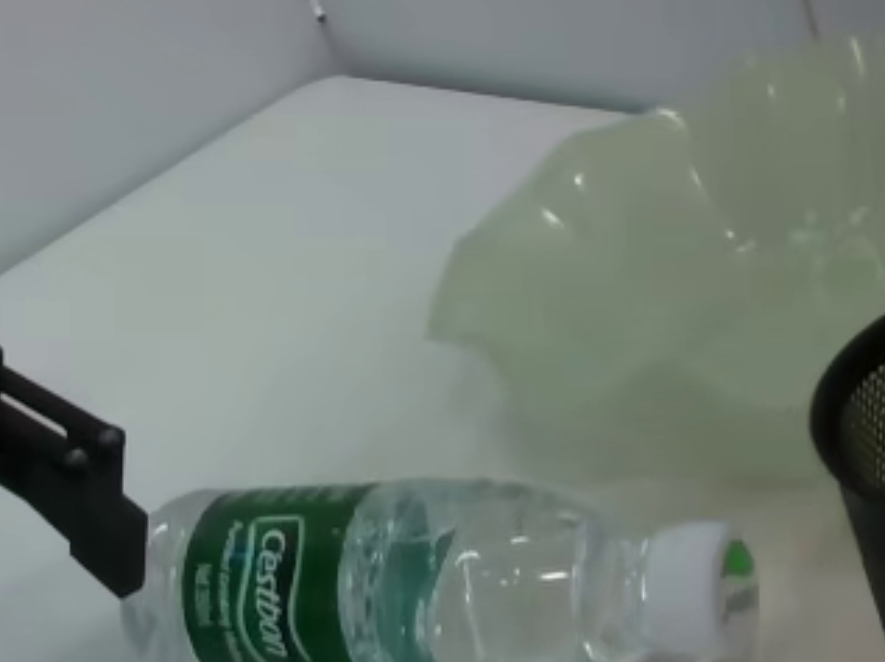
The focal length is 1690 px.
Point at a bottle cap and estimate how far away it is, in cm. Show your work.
Position in the image: (702, 593)
Edges: (697, 661), (705, 522)
Size in pixels = √((705 − 697)² + (661 − 522)²) = 139 px
True size ≈ 3.5 cm
Distance from the camera = focal length × true size / size in pixels = 1690 × 3.5 / 139 = 42.6 cm
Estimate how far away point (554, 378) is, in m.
0.507
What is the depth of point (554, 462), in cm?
54.1
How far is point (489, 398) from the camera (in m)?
0.591
